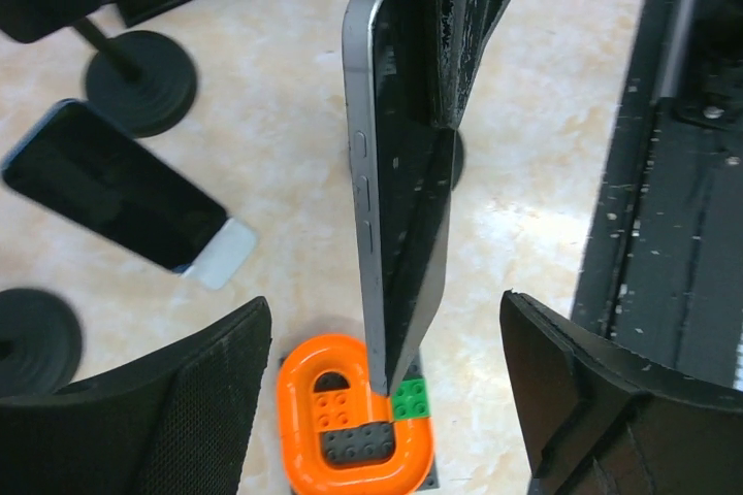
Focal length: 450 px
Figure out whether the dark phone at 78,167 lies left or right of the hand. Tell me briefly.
Left, I think.

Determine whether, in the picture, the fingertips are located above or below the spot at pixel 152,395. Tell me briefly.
In the picture, the fingertips are above the spot at pixel 152,395.

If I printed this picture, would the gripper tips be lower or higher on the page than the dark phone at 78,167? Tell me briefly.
The gripper tips are lower in the picture.

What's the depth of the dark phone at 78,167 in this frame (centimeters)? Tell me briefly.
Close to 29.2 cm.

